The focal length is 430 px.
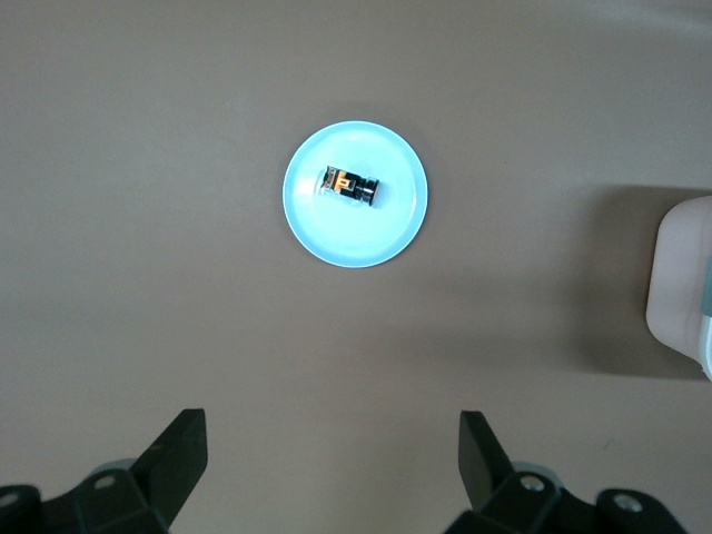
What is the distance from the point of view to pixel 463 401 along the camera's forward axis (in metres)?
0.598

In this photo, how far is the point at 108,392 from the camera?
1.994ft

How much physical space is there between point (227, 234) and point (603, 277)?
0.508 m

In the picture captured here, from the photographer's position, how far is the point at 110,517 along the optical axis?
0.088 metres

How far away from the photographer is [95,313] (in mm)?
595

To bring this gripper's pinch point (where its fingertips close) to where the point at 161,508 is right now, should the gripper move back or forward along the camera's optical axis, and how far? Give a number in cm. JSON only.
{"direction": "back", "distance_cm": 4.4}

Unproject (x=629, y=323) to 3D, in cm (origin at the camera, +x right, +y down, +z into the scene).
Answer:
(36.6, 7.0, 58.0)

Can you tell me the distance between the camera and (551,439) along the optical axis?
602 mm

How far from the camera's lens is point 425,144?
1.839ft

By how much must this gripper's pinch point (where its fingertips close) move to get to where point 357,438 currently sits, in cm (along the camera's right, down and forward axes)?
(0.8, 17.4, 44.4)

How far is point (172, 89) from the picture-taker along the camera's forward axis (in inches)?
22.02

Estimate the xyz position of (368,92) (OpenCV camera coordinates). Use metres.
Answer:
(0.012, -0.231, 0.555)

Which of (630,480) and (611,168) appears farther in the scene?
(630,480)

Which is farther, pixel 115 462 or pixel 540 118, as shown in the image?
pixel 115 462

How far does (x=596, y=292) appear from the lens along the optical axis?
0.576m

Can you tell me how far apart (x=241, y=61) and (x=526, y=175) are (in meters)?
0.398

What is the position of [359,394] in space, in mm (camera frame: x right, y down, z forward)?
(0, 171, 600)

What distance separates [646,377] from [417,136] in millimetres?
455

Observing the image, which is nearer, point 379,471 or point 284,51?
point 284,51

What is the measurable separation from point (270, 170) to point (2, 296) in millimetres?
416

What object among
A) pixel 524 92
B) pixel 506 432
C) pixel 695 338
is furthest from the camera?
pixel 506 432

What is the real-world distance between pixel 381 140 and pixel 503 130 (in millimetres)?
160

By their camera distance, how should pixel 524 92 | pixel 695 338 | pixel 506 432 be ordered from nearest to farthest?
pixel 695 338
pixel 524 92
pixel 506 432

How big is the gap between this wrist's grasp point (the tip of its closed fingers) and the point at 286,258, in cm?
43.4

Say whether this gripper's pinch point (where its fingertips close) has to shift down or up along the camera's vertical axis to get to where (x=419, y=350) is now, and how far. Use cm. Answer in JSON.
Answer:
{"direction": "down", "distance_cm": 4.6}

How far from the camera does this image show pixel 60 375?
0.606 metres

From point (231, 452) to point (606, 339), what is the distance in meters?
0.547
